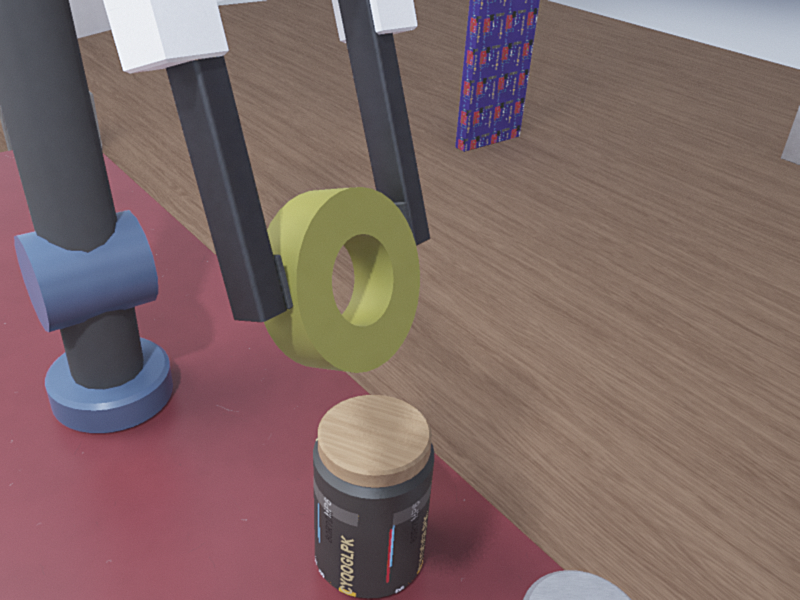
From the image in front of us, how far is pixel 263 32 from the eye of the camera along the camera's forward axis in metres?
4.264

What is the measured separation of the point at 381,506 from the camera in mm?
485

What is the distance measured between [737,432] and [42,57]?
1580 millimetres

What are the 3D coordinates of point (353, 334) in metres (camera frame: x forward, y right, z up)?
(0.254, -0.016, -0.012)

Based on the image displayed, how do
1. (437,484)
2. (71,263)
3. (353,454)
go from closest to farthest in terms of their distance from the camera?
(353,454) < (71,263) < (437,484)

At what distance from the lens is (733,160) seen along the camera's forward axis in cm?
300.9

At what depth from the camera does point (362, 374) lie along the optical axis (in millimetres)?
1757

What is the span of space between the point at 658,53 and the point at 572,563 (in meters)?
3.748

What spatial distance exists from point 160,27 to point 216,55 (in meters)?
0.019

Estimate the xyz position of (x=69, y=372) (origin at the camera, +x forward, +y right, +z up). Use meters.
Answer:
(0.684, -0.303, -0.066)

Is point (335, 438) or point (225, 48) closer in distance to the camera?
point (225, 48)

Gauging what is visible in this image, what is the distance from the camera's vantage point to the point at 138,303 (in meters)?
0.645

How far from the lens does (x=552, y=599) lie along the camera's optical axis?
51.3cm

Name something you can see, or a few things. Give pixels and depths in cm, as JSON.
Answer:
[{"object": "jar", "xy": [371, 494], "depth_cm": 48.1}]

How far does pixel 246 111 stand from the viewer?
3181mm

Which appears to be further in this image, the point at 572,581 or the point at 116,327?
the point at 116,327

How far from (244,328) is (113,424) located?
190mm

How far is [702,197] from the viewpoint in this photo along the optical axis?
2694mm
